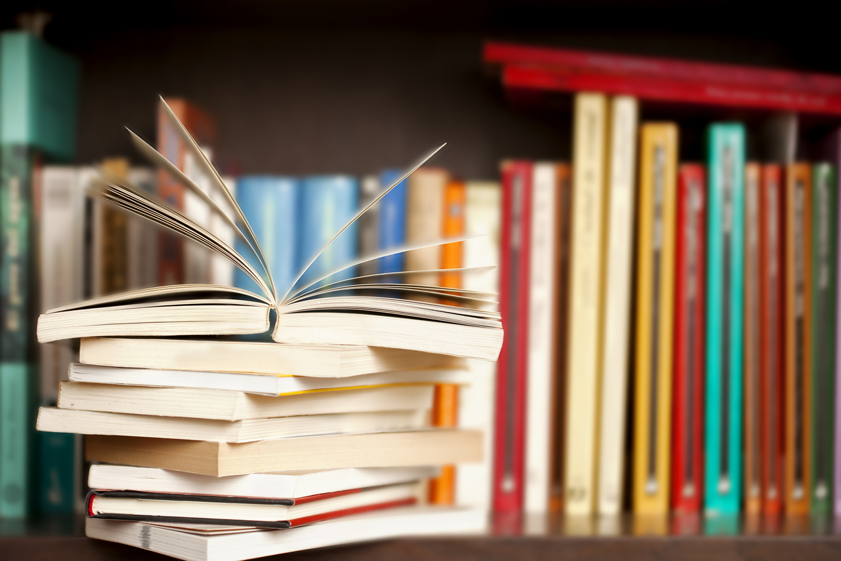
- Is the spot at pixel (367, 105) or the book cover at (585, 302) the nearer one?
- the book cover at (585, 302)
- Checking: how far is the white book spine at (618, 304) from my camera right now (centimetres)? Round it.
- about 62 cm
- Depth of the spot at pixel (12, 339) from the viewer (centimetres)? Round it.
- about 63 cm
